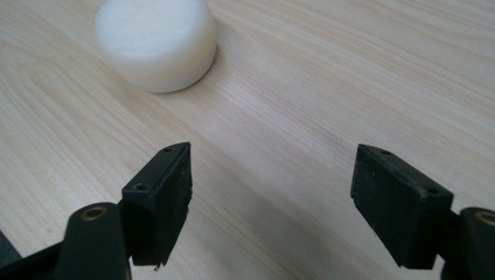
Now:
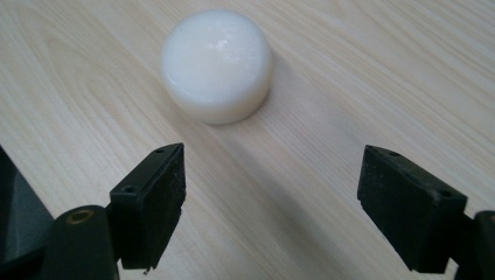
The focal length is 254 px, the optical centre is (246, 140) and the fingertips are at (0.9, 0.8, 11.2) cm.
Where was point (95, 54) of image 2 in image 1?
[39, 47]
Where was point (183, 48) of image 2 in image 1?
[116, 12]
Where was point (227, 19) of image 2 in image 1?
out of view
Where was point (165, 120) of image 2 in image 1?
[113, 99]
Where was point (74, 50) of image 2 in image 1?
[17, 47]
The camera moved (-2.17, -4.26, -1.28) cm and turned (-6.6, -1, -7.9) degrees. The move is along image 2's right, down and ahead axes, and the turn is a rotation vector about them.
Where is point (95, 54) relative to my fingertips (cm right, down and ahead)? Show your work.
In image 1: (39, 47)
Lens distortion: small
With the camera's turn undone = (39, 47) rotated by (6.6, 1, 7.9) degrees = (52, -15)
Shift in y = -15 - 54 = -69 px
Pixels from centre = -15 - 140 = -155 px
Depth = (focal length * move down - pixels from centre * move ahead) / shift = (254 * (-4.26) - (-155) * (-1.28)) / (-69) = (-1082.04 - 198.4) / (-69) = -1280.44 / (-69) = 18.6 cm
Right of the camera ~ -11.2 cm
Down from the camera ~ -6.4 cm
From the fingertips = (right, down, depth) - fingertips = (-11.2, -6.4, 18.6) - (0.9, 0.8, 11.2) = (-12.1, -7.2, 7.4) cm
Between the fingers? no
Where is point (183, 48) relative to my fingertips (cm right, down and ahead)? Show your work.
In image 1: (116, 12)
Lens distortion: small
With the camera's turn undone = (116, 12) rotated by (6.6, 1, 7.9) degrees = (134, -44)
Shift in y = -44 - 48 = -92 px
Pixels from centre = -44 - 140 = -184 px
Depth = (focal length * move down - pixels from centre * move ahead) / shift = (254 * (-4.26) - (-184) * (-1.28)) / (-92) = (-1082.04 - 235.52) / (-92) = -1317.56 / (-92) = 14.3 cm
Right of the camera = (x - centre x) * depth / focal length = (183 - 246) * 14.3 / 254 = -3.5 cm
Down from the camera = (y - centre y) * depth / focal length = (48 - 140) * 14.3 / 254 = -5.2 cm
From the fingertips = (right, down, depth) - fingertips = (-3.5, -5.2, 14.3) - (0.9, 0.8, 11.2) = (-4.4, -6.0, 3.1) cm
Between the fingers? no
